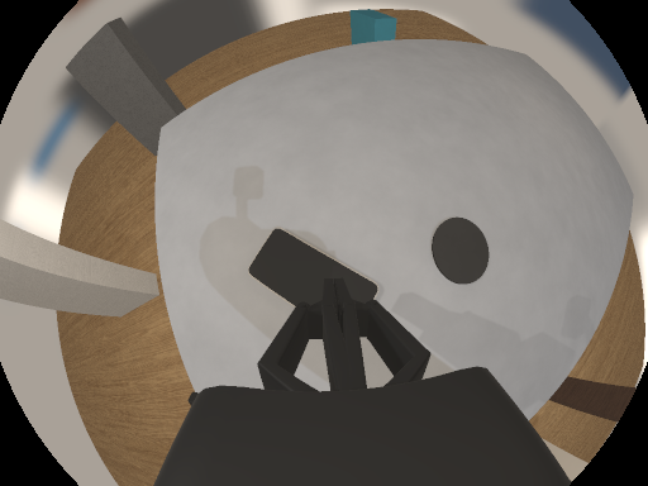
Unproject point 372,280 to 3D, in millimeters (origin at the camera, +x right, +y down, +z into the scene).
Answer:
(55, 42, 234)

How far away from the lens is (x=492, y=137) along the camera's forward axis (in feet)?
0.92

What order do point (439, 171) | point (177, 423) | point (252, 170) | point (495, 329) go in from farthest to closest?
1. point (177, 423)
2. point (252, 170)
3. point (439, 171)
4. point (495, 329)

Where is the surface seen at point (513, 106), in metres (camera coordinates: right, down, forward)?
(0.467, -0.336, 0.303)

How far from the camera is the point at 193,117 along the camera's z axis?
378 mm

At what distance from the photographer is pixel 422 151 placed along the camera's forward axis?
28.2 cm

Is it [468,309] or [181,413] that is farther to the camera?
[181,413]

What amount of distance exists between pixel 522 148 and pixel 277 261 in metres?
0.50

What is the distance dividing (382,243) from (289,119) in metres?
0.26

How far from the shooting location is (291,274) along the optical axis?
0.24m

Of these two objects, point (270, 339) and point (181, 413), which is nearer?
point (270, 339)

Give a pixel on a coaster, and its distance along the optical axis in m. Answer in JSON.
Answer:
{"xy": [460, 251], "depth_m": 0.233}

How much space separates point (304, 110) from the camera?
0.33 metres

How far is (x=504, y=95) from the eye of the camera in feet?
1.04

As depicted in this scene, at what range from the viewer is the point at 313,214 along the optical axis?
0.27 m

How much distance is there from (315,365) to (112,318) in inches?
88.78

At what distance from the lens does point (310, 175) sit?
0.945 ft

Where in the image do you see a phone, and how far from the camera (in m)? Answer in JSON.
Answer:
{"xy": [304, 271], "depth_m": 0.244}

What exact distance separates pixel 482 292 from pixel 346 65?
20.33 inches
